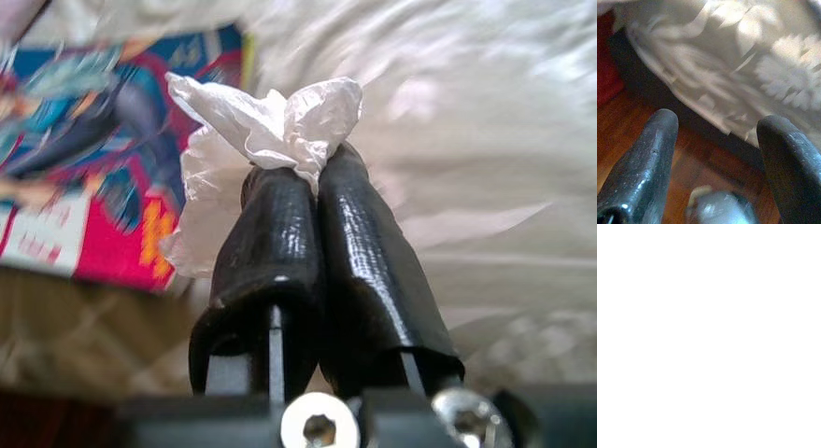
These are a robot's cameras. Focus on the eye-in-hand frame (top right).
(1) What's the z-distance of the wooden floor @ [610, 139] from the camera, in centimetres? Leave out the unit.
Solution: 52.4
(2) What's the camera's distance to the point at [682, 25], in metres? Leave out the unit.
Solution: 0.248
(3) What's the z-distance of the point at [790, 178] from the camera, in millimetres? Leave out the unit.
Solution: 68
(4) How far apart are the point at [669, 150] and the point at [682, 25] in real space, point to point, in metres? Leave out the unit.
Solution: 0.217
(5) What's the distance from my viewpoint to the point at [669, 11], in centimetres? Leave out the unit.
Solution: 24.2
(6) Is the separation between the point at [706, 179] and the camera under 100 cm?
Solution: Yes
